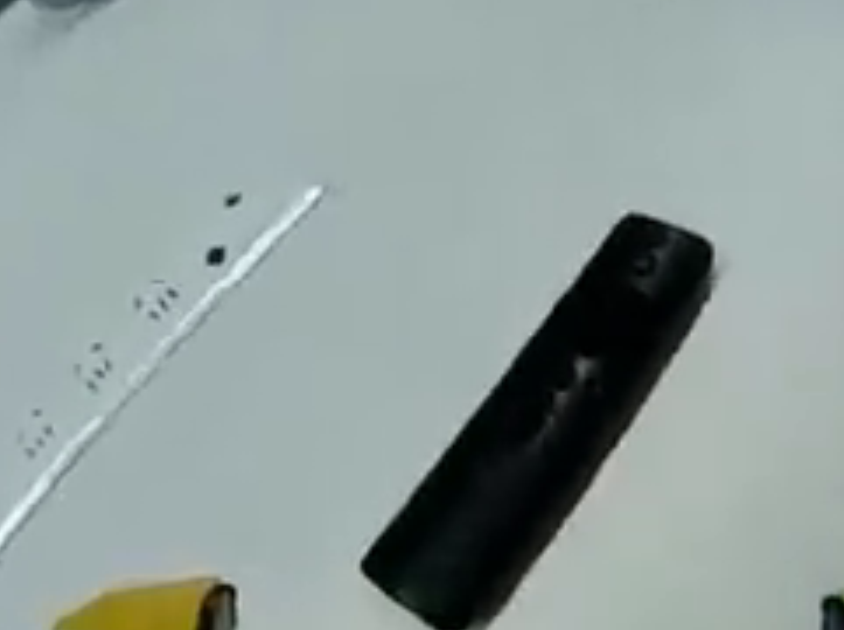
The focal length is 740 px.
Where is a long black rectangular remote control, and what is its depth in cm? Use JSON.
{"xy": [509, 481], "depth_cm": 21.5}
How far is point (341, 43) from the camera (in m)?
0.411
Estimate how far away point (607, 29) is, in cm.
36.7
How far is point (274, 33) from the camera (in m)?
0.439
